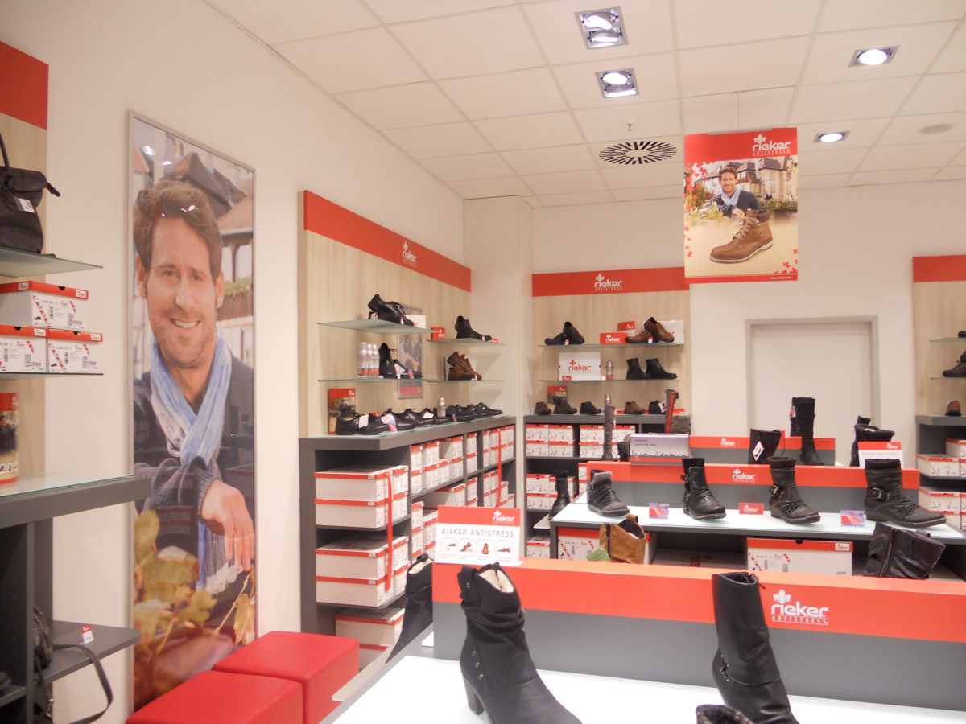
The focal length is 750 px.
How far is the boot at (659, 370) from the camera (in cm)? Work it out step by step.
Edges: (646, 374), (676, 374)
Actual span ≈ 25.4 cm
Apparent span = 676 − 646 = 30 px
Depth = focal length × actual span ÷ apparent span = 750 × 25.4 ÷ 30 = 635.0 cm
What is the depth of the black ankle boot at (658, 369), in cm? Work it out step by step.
Edges: (646, 374), (676, 374)
Actual span ≈ 25.2 cm
Apparent span = 676 − 646 = 30 px
Depth = focal length × actual span ÷ apparent span = 750 × 25.2 ÷ 30 = 630.0 cm
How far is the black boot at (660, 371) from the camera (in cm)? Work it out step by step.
Edges: (646, 374), (676, 374)
Actual span ≈ 25.4 cm
Apparent span = 676 − 646 = 30 px
Depth = focal length × actual span ÷ apparent span = 750 × 25.4 ÷ 30 = 635.0 cm
